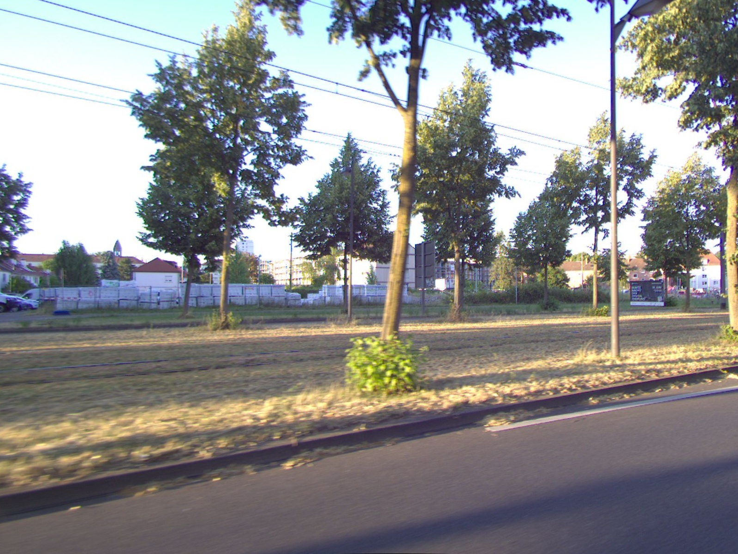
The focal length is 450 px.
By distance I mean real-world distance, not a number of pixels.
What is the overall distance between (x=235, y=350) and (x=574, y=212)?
23.7 metres

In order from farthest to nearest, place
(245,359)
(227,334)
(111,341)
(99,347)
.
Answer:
(227,334) > (111,341) > (99,347) > (245,359)

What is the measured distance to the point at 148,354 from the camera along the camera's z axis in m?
9.16

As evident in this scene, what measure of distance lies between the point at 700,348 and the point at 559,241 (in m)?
31.4

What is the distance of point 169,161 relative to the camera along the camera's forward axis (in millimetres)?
14594

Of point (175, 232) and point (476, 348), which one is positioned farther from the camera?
point (175, 232)

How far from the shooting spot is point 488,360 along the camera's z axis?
781cm

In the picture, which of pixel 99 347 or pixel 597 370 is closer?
pixel 597 370

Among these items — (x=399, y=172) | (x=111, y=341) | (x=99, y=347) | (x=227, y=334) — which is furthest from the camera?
(x=227, y=334)

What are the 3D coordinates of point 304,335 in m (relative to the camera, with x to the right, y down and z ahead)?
(-1.71, 1.50, 12.31)

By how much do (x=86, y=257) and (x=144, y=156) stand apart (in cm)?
3848

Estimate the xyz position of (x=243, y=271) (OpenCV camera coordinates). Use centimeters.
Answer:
(-1510, -63, 5612)

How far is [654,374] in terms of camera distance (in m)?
6.53

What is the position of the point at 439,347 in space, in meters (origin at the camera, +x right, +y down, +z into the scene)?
(1.53, 1.45, 9.65)

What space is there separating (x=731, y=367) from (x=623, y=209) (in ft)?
74.0

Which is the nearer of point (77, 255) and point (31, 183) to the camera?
point (31, 183)

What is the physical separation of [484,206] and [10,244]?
29.0m

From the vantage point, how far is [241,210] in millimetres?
25818

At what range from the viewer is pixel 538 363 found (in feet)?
22.9

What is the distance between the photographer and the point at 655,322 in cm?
1523

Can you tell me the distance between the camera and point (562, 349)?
8.80 meters

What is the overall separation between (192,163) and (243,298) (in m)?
25.0

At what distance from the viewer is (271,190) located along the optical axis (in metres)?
17.3
